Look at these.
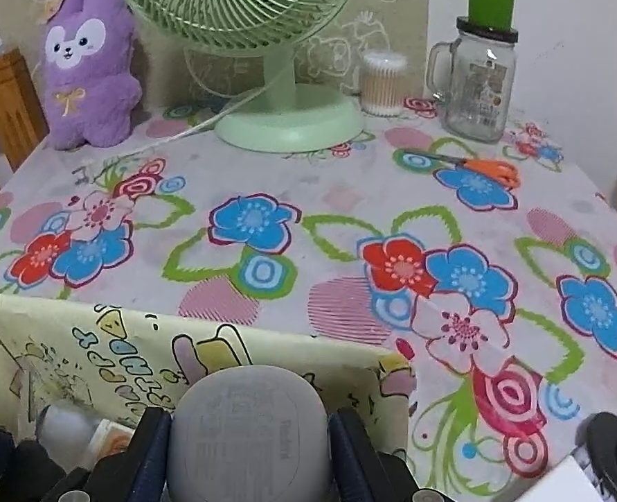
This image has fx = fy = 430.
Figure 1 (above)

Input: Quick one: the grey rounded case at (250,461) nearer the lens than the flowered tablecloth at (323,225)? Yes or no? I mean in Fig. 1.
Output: yes
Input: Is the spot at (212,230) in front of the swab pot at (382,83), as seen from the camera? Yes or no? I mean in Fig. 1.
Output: yes
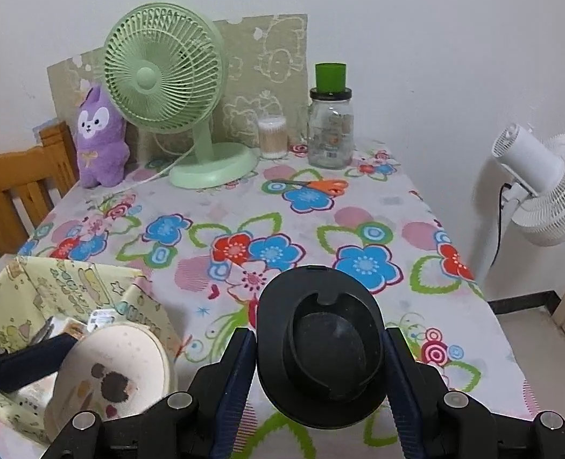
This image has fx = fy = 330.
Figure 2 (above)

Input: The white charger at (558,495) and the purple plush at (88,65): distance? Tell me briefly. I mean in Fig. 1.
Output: Best guess: 568 mm.
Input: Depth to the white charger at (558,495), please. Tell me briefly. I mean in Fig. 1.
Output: I'd say 153 mm.
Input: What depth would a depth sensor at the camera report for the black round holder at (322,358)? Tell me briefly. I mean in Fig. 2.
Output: Depth: 107 mm.
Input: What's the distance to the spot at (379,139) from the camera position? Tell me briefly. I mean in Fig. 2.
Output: It's 701 mm away.
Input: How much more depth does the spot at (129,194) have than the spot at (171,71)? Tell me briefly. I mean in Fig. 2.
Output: Depth difference is 172 mm.
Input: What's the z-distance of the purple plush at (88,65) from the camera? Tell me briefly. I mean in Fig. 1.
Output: It's 421 mm away.
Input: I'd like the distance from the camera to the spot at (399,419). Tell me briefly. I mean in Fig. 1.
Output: It's roughly 114 mm from the lens.
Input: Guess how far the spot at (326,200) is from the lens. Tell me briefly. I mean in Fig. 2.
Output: The depth is 497 mm.
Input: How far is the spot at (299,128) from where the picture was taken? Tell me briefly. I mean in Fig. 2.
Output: Around 691 mm.
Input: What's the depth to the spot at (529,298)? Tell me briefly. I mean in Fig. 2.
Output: I'd say 1055 mm.
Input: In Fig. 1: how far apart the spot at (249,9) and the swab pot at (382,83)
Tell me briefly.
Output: Straight line: 224 mm.
